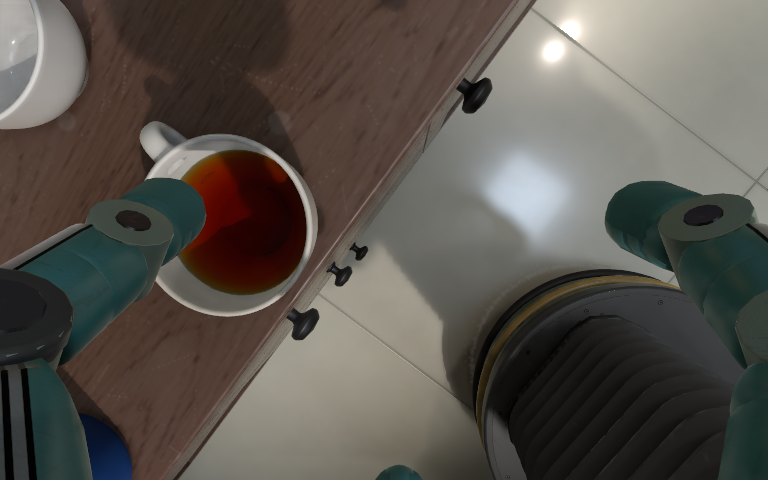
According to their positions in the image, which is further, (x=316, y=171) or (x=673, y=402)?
(x=673, y=402)

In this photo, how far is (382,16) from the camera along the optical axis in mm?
265

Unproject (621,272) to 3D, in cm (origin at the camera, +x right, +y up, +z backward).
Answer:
(49.6, -6.8, -96.4)

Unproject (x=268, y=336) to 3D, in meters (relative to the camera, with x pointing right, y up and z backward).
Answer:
(-0.073, -0.061, -0.292)

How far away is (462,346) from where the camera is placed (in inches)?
43.49

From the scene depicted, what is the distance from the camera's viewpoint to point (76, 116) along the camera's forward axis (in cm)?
28.3

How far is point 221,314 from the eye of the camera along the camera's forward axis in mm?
226

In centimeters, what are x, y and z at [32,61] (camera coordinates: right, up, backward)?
(-20.9, 10.6, -27.4)

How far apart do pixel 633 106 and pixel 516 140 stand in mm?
261

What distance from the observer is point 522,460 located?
2.464 feet

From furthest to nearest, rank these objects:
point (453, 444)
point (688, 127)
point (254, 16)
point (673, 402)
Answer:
point (453, 444), point (688, 127), point (673, 402), point (254, 16)

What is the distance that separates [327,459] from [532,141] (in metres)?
0.92

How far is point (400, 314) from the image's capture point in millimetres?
1106

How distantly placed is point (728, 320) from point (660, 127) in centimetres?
112.8

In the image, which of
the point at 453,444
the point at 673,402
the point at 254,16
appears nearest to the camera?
the point at 254,16

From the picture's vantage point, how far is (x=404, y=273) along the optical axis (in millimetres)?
1094

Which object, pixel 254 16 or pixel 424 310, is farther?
pixel 424 310

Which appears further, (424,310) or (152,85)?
(424,310)

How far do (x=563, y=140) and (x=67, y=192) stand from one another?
3.206 ft

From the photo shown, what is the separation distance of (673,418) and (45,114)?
0.63 metres

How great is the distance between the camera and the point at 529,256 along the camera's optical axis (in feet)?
3.51

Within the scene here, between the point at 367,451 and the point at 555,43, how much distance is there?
105.4cm

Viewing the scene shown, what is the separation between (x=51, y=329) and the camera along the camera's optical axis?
0.07 m
